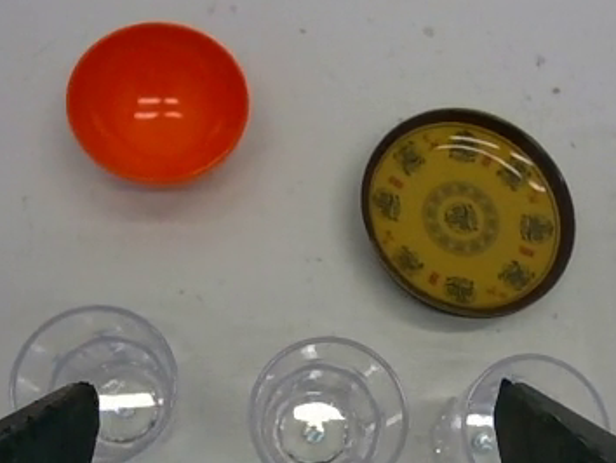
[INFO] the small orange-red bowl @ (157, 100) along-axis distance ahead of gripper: 330 mm
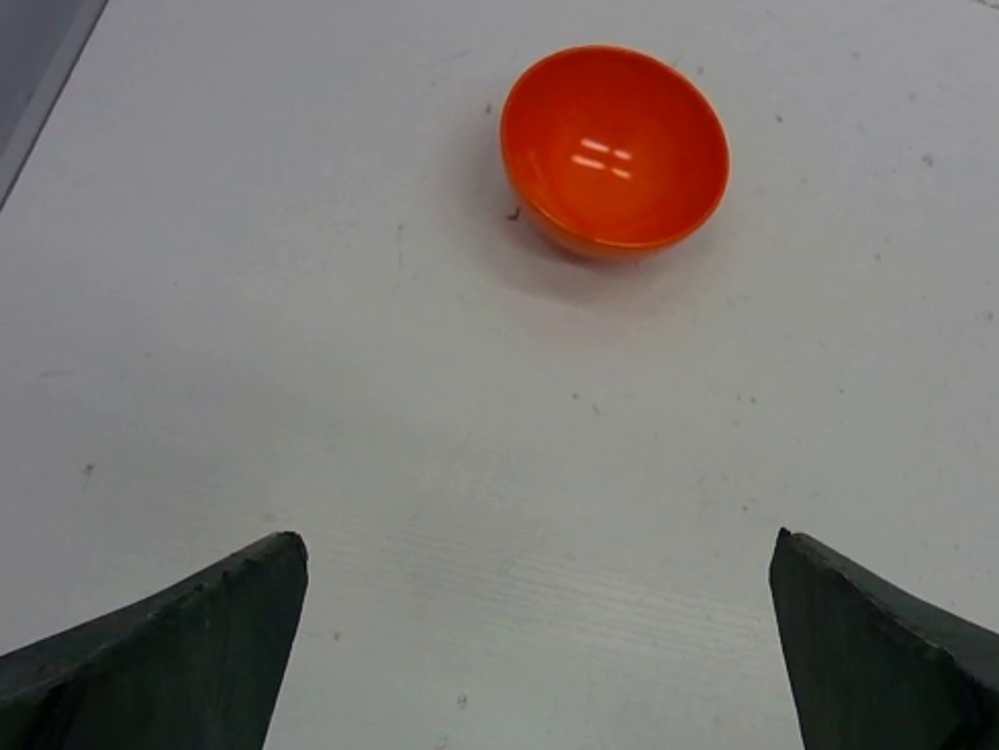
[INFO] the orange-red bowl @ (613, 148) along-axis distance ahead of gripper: 314 mm
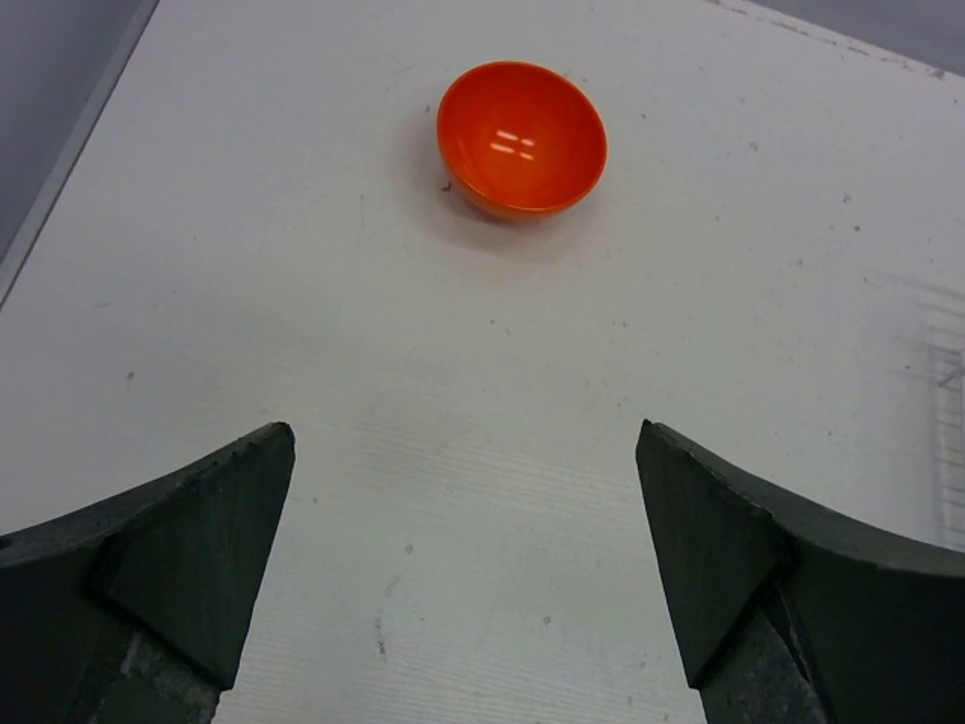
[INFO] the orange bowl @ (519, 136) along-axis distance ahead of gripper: 313 mm
